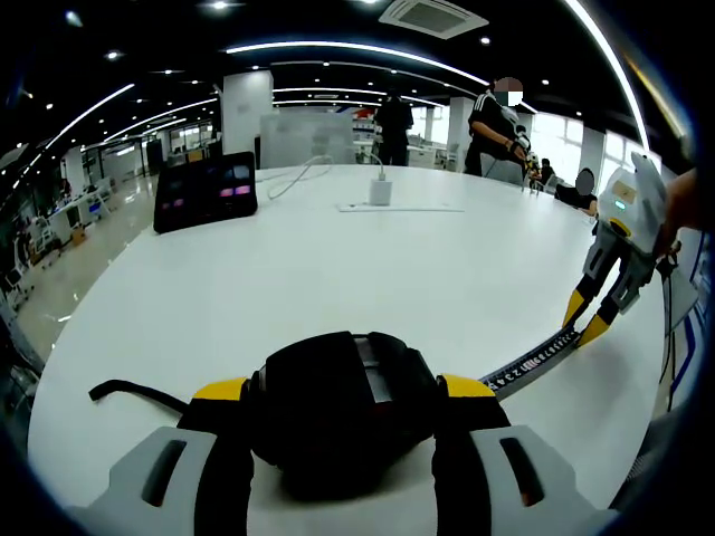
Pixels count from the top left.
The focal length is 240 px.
The camera's distance to the point at [399, 293] comes out to 24.3 cm.
Of the point at [439, 154] and the point at [527, 216], the more distant from the viewpoint is the point at [439, 154].
As the crow flies, the point at [527, 216] to the point at [439, 154] is 513.7 cm.
The point at [249, 252] lies at roughly 30.1 cm from the camera.
